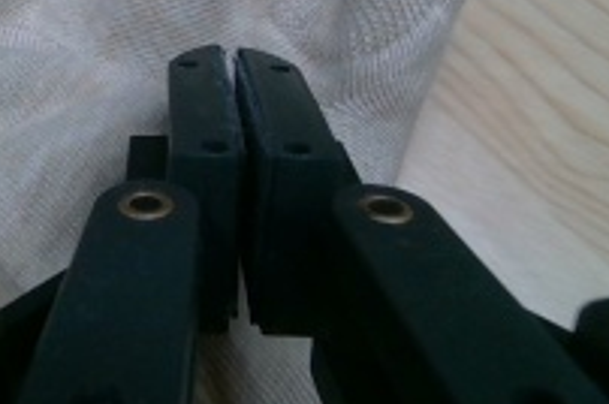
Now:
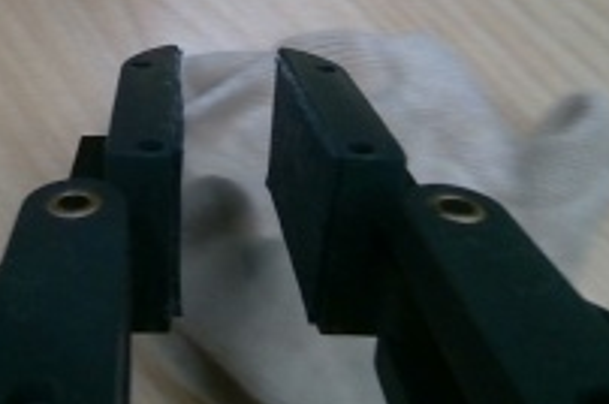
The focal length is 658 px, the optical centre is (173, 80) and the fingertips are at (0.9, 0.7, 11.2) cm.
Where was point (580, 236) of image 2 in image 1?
[396, 87]
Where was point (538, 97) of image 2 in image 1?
out of view
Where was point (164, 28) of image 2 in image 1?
out of view
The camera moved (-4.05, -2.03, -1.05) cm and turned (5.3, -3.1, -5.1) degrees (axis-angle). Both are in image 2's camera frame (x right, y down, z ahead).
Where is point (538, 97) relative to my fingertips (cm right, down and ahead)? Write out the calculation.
Same point in image 1: out of view, so can't triangulate
Depth ≈ 15.3 cm
Right of the camera = (x - centre x) × depth / focal length = (538 - 173) × 15.3 / 658 = 8.5 cm
Down from the camera = (y - centre y) × depth / focal length = (97 - 80) × 15.3 / 658 = 0.4 cm
From the fingertips = (right, down, depth) - fingertips = (8.5, 0.4, 15.3) - (0.9, 0.7, 11.2) = (7.6, -0.3, 4.1) cm
Would the fingertips close on that exact spot? no
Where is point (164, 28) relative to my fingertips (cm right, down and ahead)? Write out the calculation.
Same point in image 1: out of view, so can't triangulate
Depth ≈ 15.5 cm
Right of the camera = (x - centre x) × depth / focal length = (164 - 173) × 15.5 / 658 = -0.2 cm
Down from the camera = (y - centre y) × depth / focal length = (28 - 80) × 15.5 / 658 = -1.2 cm
From the fingertips = (right, down, depth) - fingertips = (-0.2, -1.2, 15.5) - (0.9, 0.7, 11.2) = (-1.1, -1.9, 4.3) cm
Would the fingertips close on that exact spot? no
